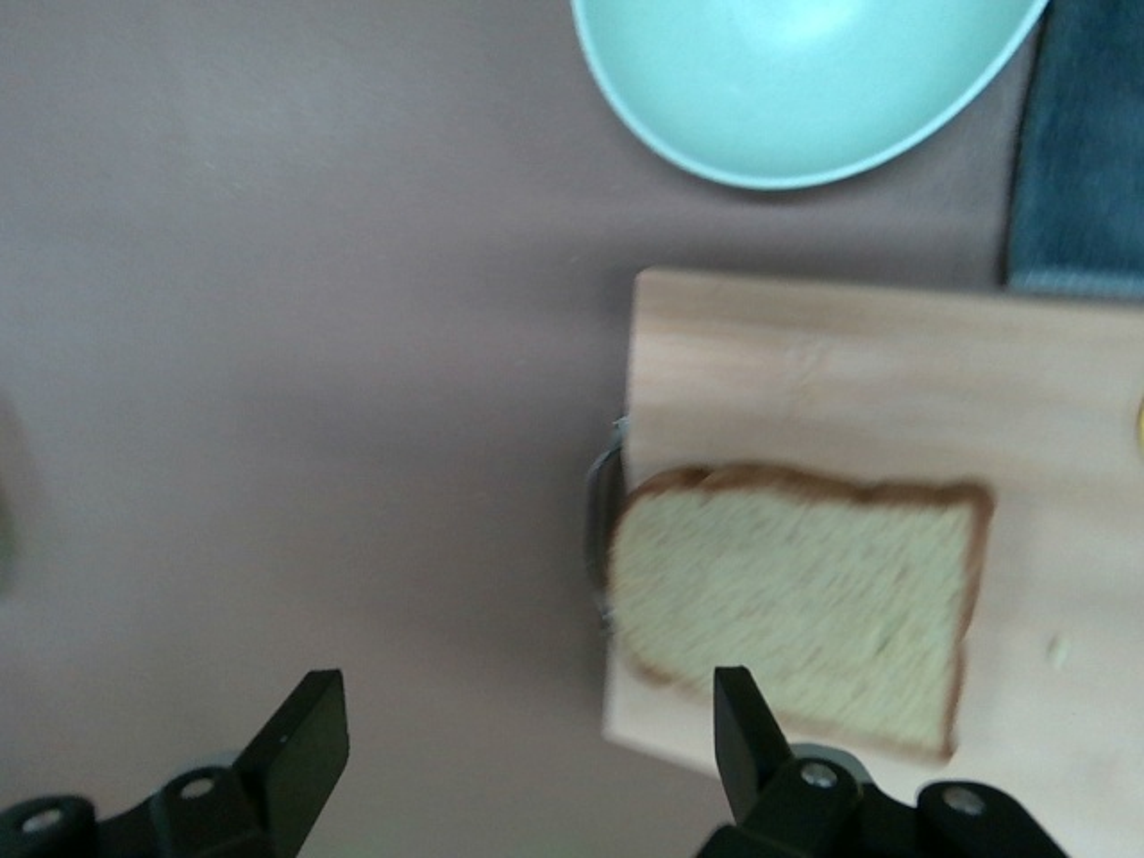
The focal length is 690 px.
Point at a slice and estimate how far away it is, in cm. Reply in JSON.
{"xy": [828, 585], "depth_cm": 27.1}
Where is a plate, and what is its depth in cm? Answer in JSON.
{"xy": [757, 93], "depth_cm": 23.5}
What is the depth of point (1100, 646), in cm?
25.3
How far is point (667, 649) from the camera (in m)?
0.307
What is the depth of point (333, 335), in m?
0.359
